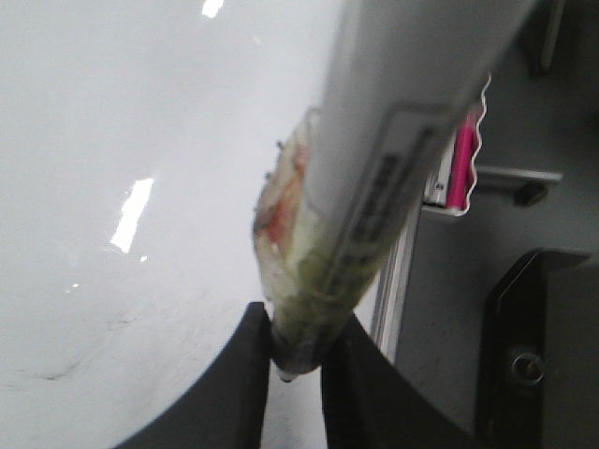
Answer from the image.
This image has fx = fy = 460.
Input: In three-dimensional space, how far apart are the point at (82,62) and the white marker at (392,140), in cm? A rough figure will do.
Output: About 18 centimeters
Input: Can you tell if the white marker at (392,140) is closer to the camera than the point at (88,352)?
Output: Yes
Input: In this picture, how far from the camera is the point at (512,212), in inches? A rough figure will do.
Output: About 40 inches
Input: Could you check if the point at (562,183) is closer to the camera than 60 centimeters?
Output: No
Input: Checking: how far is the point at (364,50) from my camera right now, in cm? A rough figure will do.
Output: About 6 centimeters
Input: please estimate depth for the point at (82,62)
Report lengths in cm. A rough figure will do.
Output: About 19 centimeters
